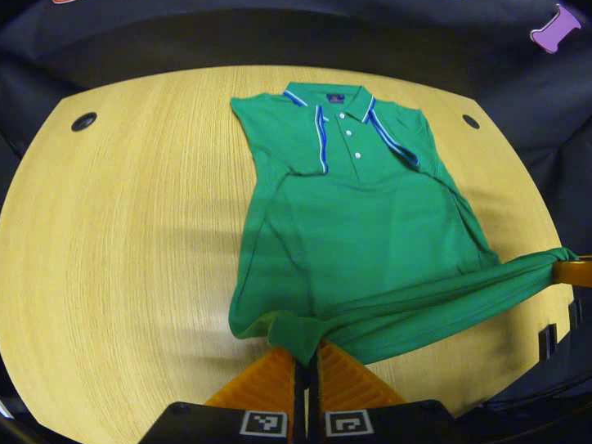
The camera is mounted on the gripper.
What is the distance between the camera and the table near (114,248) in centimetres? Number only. 25.8
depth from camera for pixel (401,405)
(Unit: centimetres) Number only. 6.3
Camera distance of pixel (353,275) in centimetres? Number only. 28.0
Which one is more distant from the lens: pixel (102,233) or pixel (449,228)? pixel (449,228)
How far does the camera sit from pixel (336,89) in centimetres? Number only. 43.8
